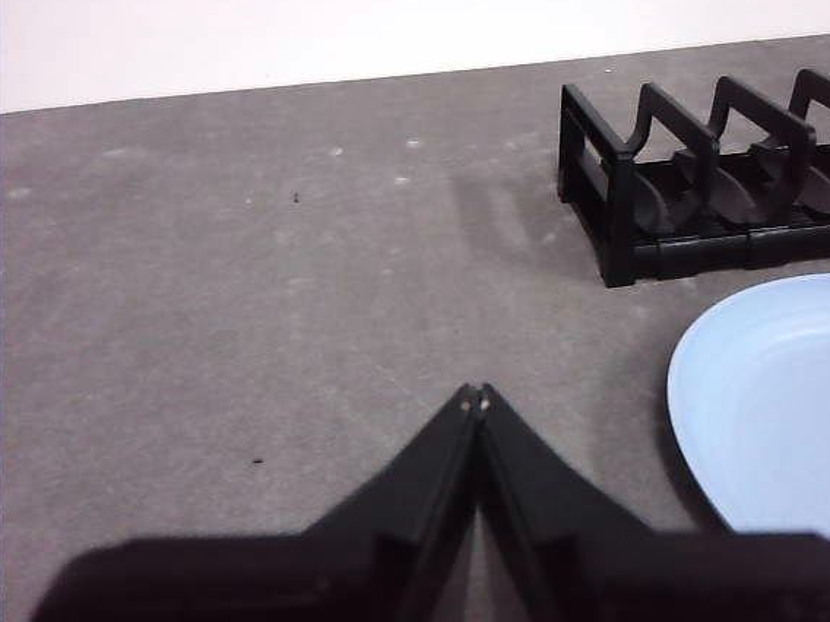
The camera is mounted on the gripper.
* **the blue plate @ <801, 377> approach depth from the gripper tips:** 15 cm
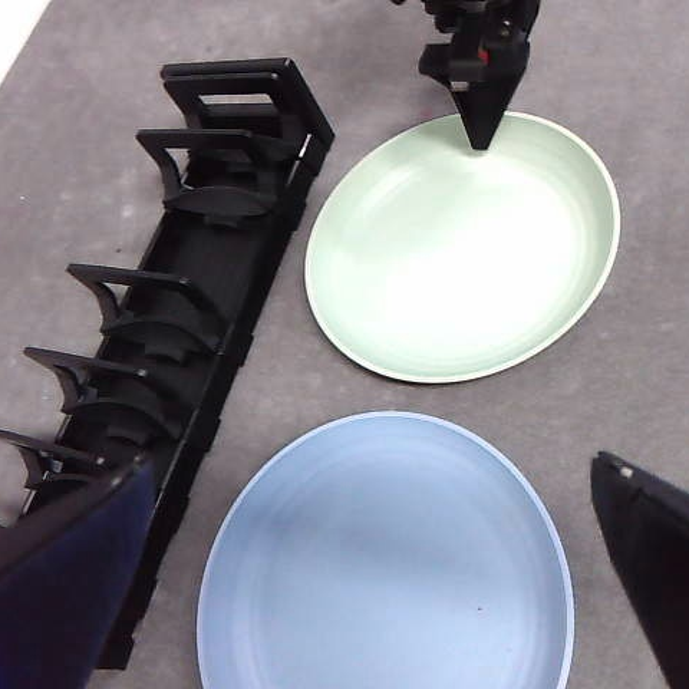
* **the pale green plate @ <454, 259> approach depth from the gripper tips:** 31 cm
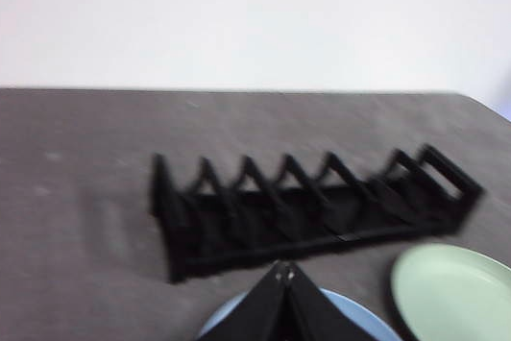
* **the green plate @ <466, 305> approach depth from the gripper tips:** 30 cm
